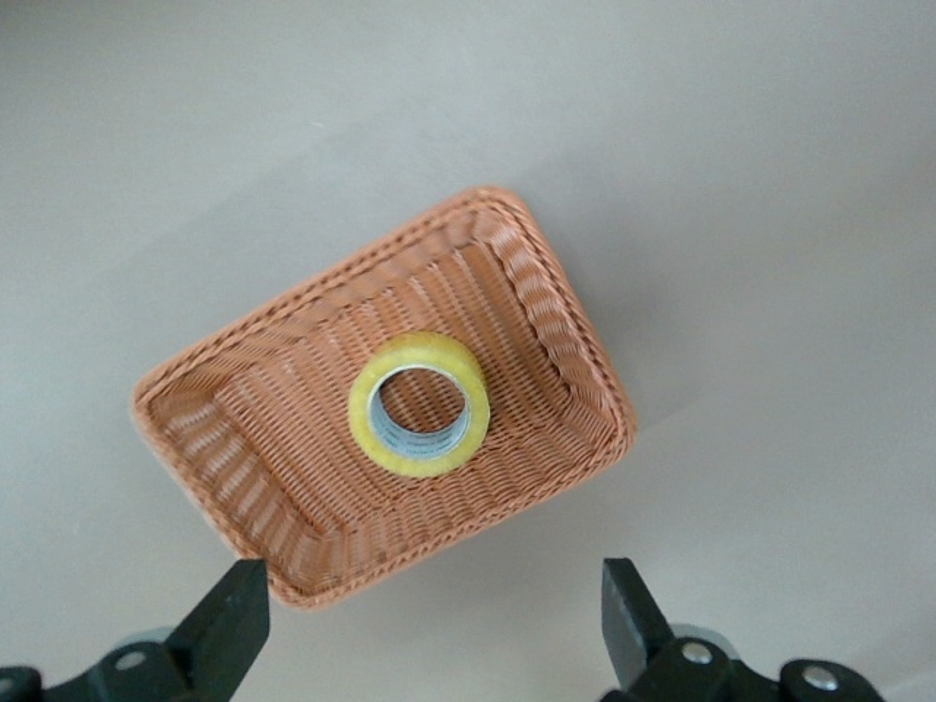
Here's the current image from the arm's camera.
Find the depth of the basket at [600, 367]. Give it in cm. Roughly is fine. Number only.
43
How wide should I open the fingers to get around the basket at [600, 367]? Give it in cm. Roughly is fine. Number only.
24
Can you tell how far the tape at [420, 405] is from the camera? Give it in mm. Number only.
499
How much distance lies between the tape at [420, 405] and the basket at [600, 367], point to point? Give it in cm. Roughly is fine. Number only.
16
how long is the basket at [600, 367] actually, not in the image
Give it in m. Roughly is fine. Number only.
0.34
